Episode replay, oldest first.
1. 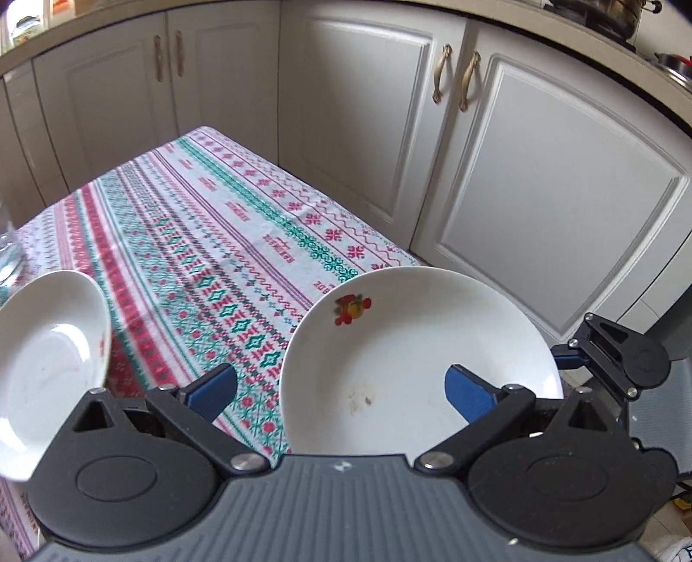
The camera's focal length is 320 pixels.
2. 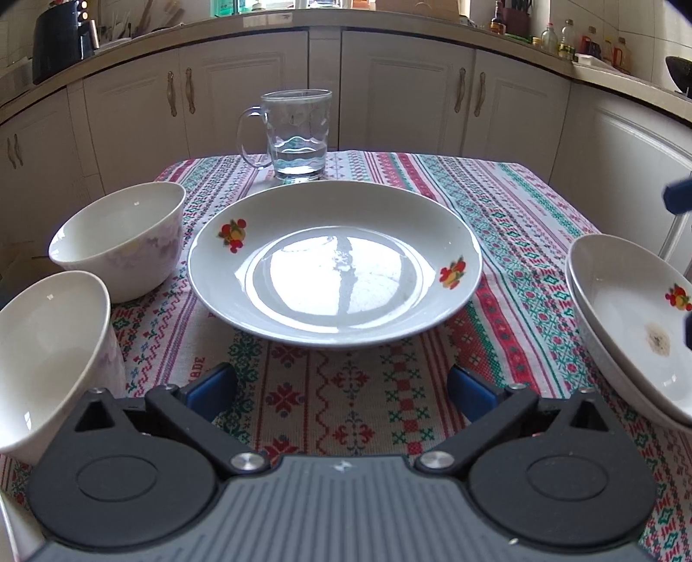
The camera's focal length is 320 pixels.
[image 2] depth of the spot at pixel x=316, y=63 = 70.7 centimeters
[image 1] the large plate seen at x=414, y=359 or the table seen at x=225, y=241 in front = the large plate
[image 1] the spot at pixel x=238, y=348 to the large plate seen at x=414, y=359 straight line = 12.0 centimeters
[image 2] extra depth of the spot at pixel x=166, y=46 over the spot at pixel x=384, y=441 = 45.9 centimeters
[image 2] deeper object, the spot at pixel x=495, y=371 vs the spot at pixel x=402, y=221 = the spot at pixel x=402, y=221
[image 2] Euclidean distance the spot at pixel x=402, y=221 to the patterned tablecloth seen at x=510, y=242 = 10.3 centimeters
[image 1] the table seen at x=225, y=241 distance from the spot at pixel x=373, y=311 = 15.4 centimeters
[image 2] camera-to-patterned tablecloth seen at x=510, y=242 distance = 25.7 centimeters
